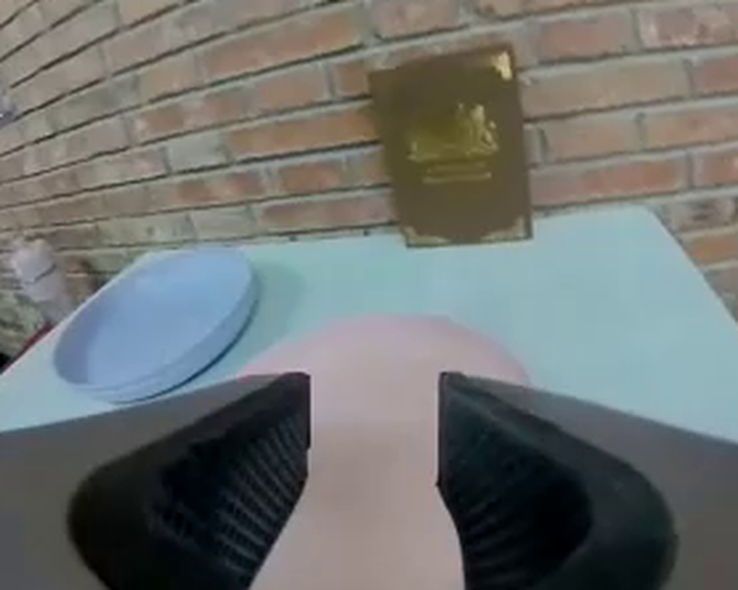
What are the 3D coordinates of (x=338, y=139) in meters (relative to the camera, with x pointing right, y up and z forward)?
(-0.039, 0.192, 0.480)

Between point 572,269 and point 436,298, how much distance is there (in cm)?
14.1

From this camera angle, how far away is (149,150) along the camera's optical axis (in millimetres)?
556

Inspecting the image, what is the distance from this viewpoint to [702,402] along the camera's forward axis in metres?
0.245

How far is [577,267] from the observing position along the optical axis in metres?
0.392

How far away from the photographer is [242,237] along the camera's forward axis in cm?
61.3

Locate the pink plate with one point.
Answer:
[359, 407]

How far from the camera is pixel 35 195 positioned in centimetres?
69.6

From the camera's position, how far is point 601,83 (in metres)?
0.370

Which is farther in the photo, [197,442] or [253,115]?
[253,115]

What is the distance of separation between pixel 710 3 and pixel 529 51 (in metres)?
0.224

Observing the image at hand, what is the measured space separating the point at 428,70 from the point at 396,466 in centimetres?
34.6

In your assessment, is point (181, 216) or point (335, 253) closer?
point (335, 253)

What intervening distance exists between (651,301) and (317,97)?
1.396 ft

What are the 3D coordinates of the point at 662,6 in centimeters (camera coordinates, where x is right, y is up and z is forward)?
(32.5, 28.7, 30.1)

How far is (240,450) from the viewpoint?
9.2 cm

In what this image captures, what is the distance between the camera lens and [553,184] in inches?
17.98
